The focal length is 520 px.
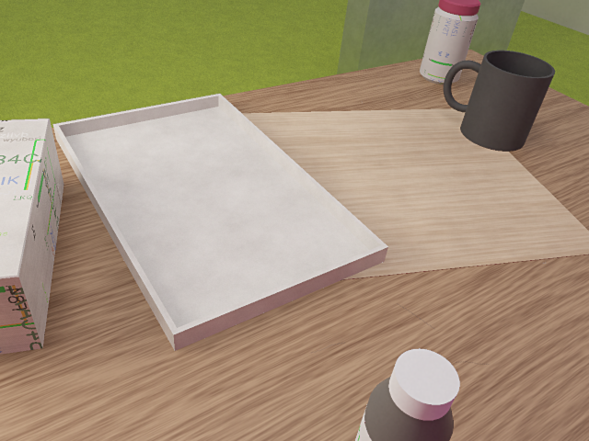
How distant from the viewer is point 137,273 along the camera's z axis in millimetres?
394

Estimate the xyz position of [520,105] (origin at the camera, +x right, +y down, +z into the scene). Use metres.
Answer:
(0.256, -0.131, 0.589)

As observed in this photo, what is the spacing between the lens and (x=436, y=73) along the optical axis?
0.755m

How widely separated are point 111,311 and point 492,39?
82.53 inches

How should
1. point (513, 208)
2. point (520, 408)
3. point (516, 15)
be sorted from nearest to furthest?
point (520, 408) < point (513, 208) < point (516, 15)

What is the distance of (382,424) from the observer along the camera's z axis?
249 mm

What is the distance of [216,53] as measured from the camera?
2.458m

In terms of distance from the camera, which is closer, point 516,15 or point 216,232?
point 216,232

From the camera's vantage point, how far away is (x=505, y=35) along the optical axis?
83.45 inches

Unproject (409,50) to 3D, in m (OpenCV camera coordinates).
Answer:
(0.413, -0.607, 1.861)

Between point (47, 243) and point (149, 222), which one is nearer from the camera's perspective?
point (47, 243)

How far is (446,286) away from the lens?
439mm

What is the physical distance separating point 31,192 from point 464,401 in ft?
1.100

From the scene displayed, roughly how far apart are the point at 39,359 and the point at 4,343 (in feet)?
0.080

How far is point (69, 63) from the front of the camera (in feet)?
7.286

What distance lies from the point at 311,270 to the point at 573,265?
24.5 centimetres

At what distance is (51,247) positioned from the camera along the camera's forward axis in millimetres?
414
